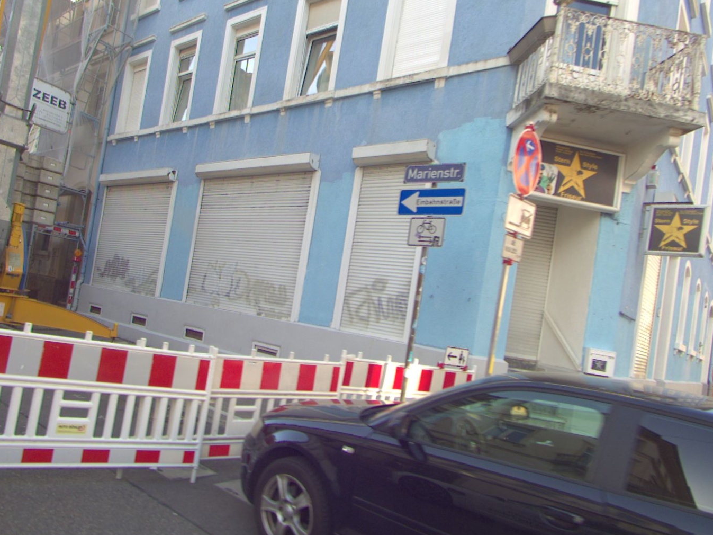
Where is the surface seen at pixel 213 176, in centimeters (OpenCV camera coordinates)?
(-303, -185, 1094)

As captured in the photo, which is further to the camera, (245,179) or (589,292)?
(245,179)

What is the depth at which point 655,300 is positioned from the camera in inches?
369

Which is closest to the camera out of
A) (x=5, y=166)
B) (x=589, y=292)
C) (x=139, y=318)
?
(x=589, y=292)

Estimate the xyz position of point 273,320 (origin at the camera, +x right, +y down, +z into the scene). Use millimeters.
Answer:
(-1510, 912, 9300)

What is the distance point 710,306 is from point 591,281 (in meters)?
13.8

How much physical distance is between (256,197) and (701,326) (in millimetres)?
14161

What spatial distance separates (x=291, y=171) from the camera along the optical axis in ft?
31.7

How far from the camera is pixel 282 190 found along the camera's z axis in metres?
9.71

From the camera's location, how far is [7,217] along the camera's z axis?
892 centimetres

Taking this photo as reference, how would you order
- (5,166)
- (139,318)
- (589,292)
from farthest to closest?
(139,318), (5,166), (589,292)

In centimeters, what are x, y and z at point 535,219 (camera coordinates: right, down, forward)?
(173, -44, 531)

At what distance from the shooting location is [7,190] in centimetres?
891

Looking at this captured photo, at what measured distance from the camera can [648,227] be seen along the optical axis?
8.49 m

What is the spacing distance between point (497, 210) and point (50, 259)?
14.0 metres

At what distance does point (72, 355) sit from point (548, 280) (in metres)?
8.29

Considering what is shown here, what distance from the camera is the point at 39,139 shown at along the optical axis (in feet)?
48.1

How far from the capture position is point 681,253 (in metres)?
7.76

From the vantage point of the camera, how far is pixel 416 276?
25.5 ft

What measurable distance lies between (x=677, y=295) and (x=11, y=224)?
44.3ft

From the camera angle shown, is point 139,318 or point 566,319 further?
point 139,318

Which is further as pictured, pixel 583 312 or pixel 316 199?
pixel 316 199

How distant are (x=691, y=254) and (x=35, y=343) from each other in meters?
11.2
